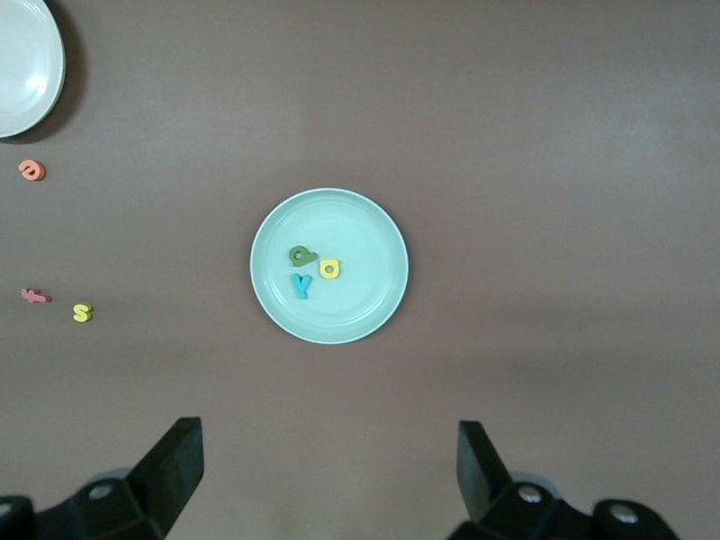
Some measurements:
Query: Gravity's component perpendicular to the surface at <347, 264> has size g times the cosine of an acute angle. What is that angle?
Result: 1°
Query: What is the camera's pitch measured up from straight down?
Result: 10°
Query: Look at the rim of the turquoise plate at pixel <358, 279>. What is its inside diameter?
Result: 7.4 inches
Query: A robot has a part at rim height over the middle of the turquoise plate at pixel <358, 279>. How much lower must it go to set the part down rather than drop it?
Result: 0.8 inches
